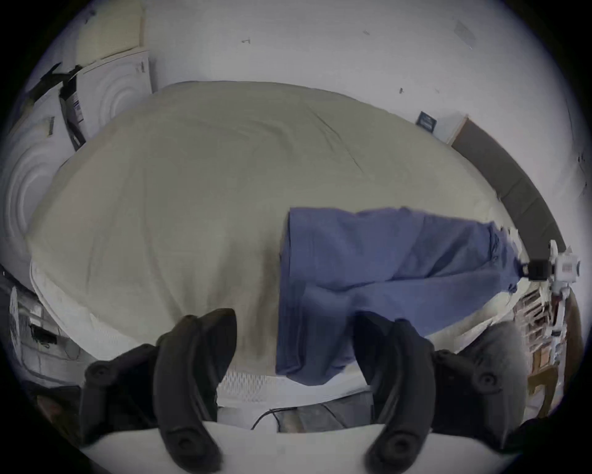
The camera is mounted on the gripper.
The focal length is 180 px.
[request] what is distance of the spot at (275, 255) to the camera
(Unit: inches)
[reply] 6.7 inches
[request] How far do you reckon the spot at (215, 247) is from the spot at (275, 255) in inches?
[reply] 2.4 inches
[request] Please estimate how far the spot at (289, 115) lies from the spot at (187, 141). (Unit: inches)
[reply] 9.8 inches
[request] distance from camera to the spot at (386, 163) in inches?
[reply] 12.6 inches
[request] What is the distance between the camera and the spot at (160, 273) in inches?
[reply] 5.4 inches
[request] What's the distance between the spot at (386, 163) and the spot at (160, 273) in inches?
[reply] 16.6 inches
